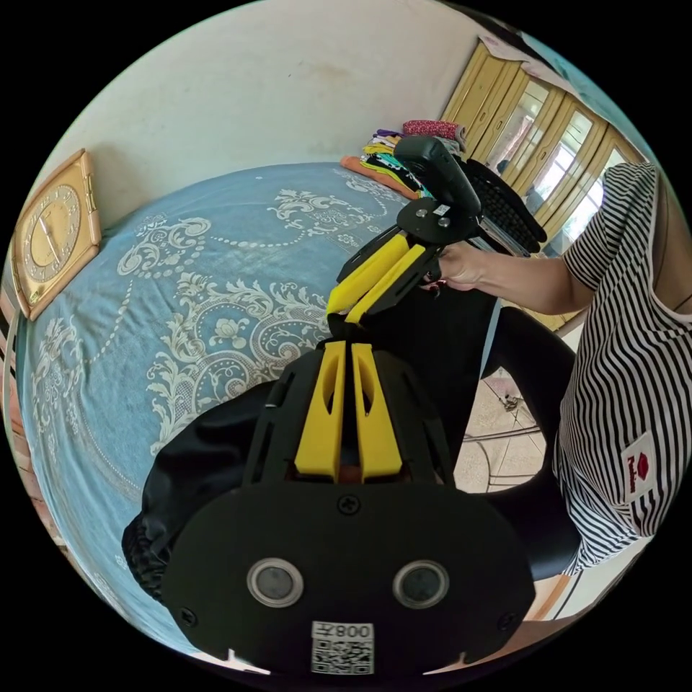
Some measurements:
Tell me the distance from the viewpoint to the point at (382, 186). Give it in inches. 34.1in.
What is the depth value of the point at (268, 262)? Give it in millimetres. 410mm.
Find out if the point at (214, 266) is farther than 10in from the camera Yes.
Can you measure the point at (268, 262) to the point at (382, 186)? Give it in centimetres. 89.9cm.
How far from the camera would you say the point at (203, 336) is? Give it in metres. 0.297m.
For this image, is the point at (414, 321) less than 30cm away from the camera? No.
